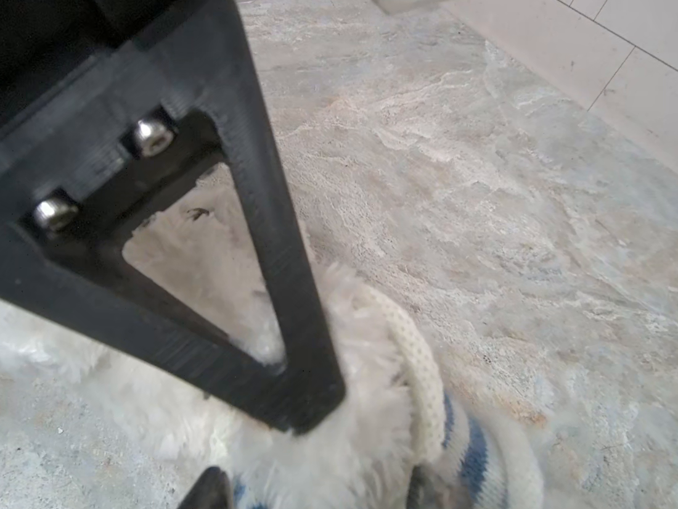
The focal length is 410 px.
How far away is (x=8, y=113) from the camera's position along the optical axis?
0.208 feet

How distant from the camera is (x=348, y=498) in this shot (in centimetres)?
8.3

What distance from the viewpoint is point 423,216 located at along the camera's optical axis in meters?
0.38

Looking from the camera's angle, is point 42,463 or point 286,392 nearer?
point 286,392

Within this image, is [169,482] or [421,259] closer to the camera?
[169,482]

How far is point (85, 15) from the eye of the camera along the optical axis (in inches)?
2.58

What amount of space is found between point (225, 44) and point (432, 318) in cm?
27.7

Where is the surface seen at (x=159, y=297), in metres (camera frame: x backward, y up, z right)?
(-0.089, -0.009, -0.040)

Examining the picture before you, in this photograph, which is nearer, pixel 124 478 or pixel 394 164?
pixel 124 478

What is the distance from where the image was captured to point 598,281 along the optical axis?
0.38 meters

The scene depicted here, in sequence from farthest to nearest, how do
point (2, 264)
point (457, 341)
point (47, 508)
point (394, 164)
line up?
1. point (394, 164)
2. point (457, 341)
3. point (47, 508)
4. point (2, 264)

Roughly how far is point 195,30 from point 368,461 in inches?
3.26

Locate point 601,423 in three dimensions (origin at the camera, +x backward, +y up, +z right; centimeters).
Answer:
(-30.1, -10.9, 17.9)

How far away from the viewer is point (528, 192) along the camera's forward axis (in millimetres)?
435

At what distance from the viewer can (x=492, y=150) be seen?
465mm

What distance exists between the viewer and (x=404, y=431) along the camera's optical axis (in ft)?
0.30

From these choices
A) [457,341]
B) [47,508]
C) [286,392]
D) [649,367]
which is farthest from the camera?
[649,367]

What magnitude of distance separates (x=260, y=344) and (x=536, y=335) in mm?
297

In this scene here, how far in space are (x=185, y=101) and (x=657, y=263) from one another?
47.1 centimetres

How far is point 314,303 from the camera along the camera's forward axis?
0.281ft

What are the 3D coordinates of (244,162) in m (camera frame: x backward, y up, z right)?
(-0.077, 0.016, -0.018)

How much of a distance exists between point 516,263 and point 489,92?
0.26 m
